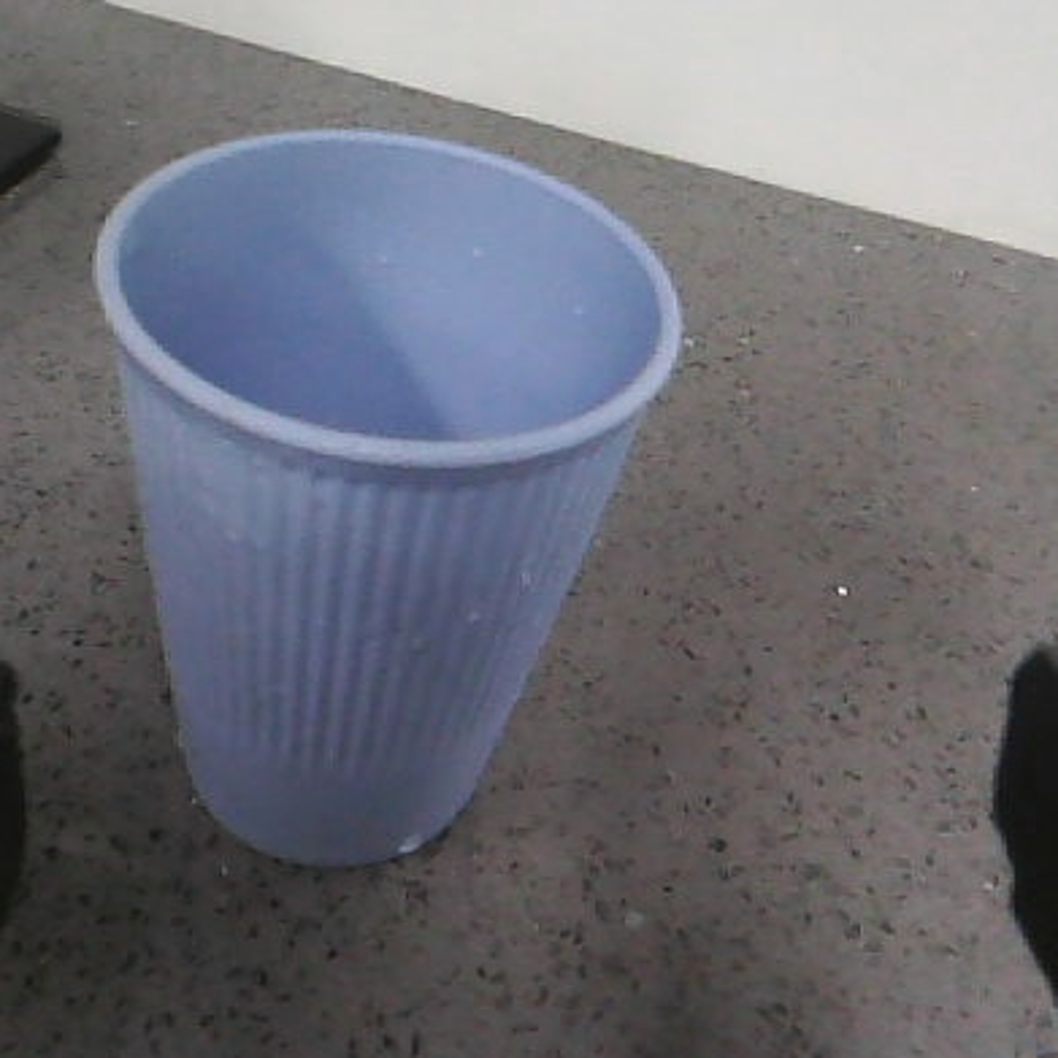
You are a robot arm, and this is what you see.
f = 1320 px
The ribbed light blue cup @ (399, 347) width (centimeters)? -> 7.2
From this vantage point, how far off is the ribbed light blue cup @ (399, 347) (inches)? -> 9.4
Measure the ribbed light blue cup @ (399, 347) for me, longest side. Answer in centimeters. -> 11.3
